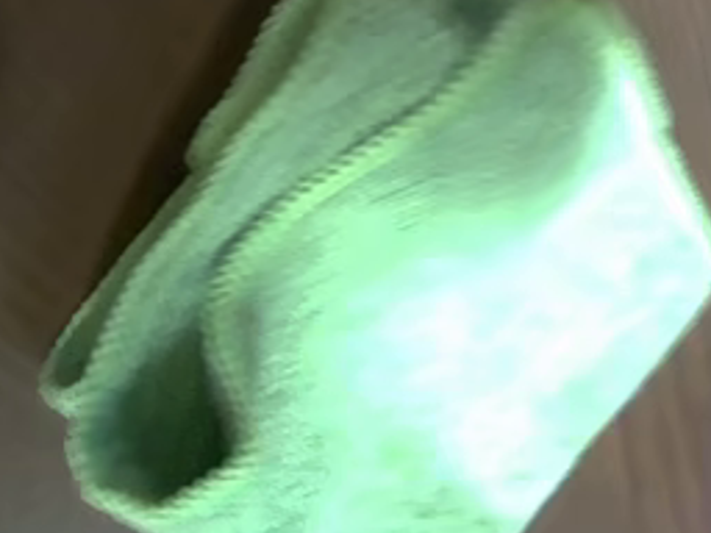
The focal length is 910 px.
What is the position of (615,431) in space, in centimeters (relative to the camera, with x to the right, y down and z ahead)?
(9.1, 5.9, 33.1)

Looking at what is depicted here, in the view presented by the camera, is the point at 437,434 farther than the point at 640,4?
No

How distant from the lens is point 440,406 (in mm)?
208

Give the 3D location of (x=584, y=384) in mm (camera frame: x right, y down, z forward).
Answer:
(56, 29, 231)

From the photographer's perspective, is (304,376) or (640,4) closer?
(304,376)

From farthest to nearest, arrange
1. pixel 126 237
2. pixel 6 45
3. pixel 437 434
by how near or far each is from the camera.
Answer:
pixel 437 434, pixel 126 237, pixel 6 45

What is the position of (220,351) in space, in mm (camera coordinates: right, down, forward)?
(-25, 15, 163)

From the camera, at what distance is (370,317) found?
18.1cm

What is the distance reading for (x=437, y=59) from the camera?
0.15 meters

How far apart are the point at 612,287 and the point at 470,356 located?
3.9 centimetres

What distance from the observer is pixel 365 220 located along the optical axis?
6.53 inches

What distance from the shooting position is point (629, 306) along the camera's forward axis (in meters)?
0.22

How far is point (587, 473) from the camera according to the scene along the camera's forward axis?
33.0 cm

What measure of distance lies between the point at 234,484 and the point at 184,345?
27mm

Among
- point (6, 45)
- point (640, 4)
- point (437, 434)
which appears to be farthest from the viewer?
point (640, 4)

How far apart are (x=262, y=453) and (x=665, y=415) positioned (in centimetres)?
22.3

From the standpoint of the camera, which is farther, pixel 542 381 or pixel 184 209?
pixel 542 381

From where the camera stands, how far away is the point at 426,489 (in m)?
0.21

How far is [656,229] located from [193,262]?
11.2cm

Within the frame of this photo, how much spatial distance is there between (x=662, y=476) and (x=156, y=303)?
0.902 feet

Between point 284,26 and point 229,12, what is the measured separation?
0.069ft

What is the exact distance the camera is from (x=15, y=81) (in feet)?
0.48

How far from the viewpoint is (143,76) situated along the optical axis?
16.1 cm
